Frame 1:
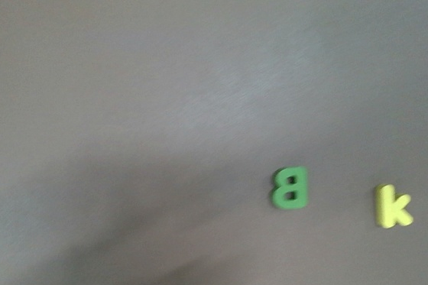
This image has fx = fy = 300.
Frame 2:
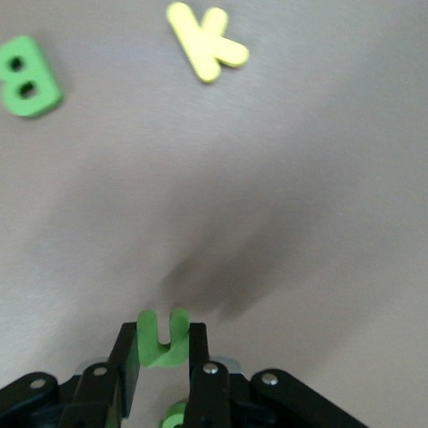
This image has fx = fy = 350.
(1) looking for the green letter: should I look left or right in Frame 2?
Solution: Left.
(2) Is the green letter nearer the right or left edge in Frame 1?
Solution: Right.
